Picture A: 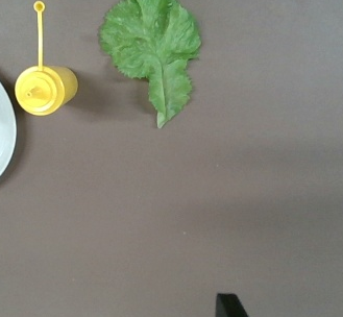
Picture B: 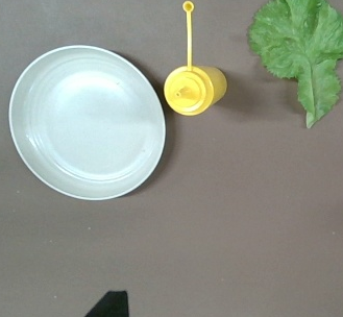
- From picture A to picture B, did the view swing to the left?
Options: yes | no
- yes
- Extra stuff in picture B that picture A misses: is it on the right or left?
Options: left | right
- left
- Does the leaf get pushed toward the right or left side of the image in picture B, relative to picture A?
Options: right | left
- right
